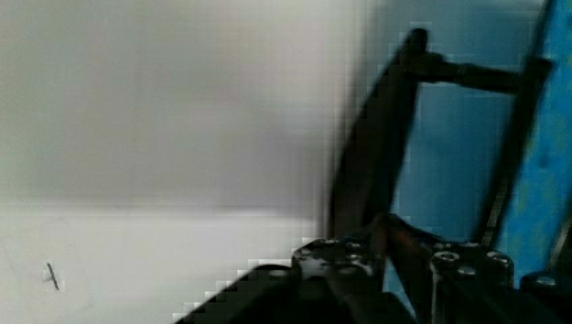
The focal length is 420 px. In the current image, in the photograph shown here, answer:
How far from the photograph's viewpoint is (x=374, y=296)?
90 millimetres

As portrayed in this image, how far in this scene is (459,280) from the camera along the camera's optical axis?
11.4 cm

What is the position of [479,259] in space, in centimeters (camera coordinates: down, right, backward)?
(2.9, 5.4, -12.0)

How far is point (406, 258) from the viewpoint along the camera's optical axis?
156 millimetres

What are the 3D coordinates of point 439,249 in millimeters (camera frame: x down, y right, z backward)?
(29, 46, -131)

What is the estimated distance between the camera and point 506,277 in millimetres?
111

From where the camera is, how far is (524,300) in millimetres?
89

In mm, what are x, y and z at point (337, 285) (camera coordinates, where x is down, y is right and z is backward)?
(31, 11, -101)

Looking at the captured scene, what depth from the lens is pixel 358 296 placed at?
0.090 meters

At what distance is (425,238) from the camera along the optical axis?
143 mm

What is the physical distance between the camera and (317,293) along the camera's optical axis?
102mm

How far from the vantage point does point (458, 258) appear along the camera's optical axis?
12.3 centimetres
